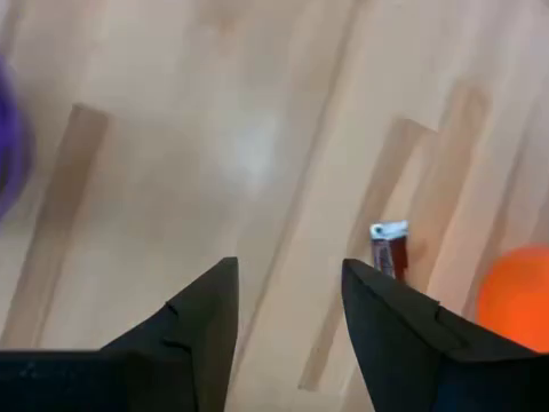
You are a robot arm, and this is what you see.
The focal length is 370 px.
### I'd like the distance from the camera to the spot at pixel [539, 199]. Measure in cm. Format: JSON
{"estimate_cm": 35.1}

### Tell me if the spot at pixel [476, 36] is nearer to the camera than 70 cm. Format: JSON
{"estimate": true}

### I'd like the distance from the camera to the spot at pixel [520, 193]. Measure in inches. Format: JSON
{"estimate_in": 13.6}

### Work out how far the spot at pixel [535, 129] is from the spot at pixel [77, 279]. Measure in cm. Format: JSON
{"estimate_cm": 40.0}

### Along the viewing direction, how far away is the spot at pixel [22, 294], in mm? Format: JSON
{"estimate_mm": 236}

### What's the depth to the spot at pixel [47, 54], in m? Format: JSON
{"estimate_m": 0.227}

